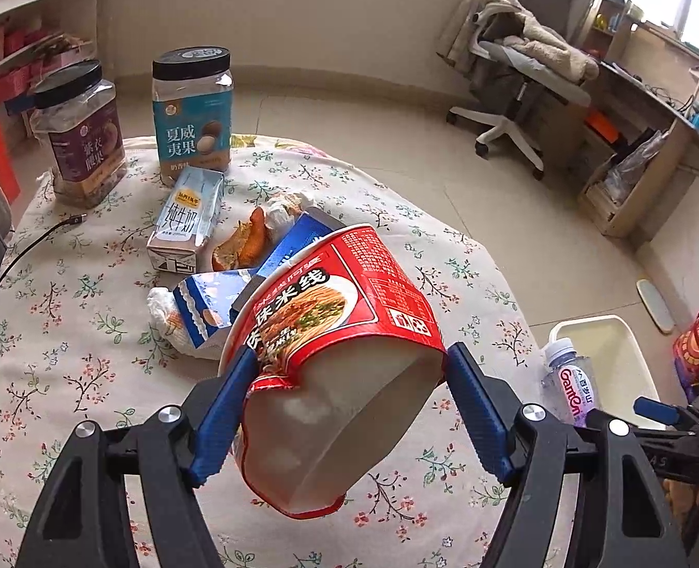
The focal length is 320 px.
Who's farther from the camera here, the surface at column 406, row 176 or the surface at column 279, row 77? the surface at column 279, row 77
depth check: the surface at column 405, row 203 vs the surface at column 450, row 180, which is farther the surface at column 450, row 180
How far back from the lens is the surface at column 562, row 48 (millimetres)? 770 mm
How much is the distance from the surface at column 406, row 176 to the surface at column 279, row 77 (millimetres)? 886 mm
nearer the camera? the surface at column 458, row 466 or the surface at column 361, row 340 the surface at column 361, row 340
